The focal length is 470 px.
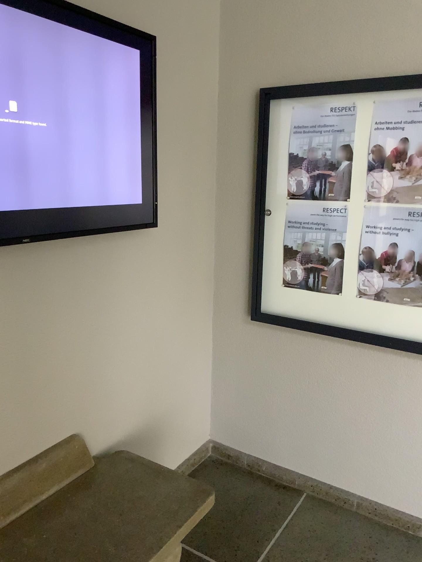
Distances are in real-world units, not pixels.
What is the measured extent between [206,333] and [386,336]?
37.8 inches

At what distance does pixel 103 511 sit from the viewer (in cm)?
160

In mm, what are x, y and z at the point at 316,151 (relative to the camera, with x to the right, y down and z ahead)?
(484, -562, 2127)

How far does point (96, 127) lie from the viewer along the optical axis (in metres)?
1.63

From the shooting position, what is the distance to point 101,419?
1965 millimetres

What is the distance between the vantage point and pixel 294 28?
6.85 ft

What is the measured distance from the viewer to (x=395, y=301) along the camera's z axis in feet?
6.65

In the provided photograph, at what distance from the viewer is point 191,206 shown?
91.3 inches

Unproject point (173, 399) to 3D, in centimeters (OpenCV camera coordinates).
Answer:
(-19, 64, 241)

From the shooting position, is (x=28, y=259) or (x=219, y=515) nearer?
(x=28, y=259)

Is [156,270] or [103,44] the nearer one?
[103,44]

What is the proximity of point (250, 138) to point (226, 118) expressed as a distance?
176mm

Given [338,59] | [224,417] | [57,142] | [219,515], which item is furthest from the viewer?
[224,417]

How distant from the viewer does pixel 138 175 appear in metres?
1.83

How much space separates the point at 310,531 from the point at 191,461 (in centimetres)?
76

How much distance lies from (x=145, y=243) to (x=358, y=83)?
1.13 meters

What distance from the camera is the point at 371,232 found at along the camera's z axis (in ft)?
6.76

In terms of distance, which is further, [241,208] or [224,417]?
[224,417]

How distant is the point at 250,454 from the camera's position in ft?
8.56

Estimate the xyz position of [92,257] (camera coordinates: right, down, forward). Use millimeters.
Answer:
(-455, -69, 1803)

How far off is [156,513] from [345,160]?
1605mm

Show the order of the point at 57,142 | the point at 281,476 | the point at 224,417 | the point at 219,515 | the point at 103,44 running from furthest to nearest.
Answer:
the point at 224,417, the point at 281,476, the point at 219,515, the point at 103,44, the point at 57,142

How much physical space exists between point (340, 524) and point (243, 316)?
1.09 meters
